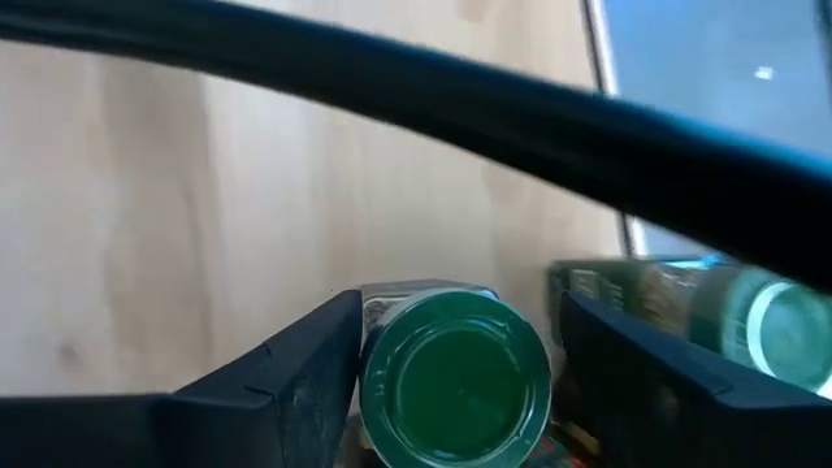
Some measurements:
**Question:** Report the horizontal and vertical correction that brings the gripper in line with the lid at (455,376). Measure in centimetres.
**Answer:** 0.3 cm left and 0.4 cm down

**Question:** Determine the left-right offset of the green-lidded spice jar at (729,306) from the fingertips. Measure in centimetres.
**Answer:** 7.4 cm right

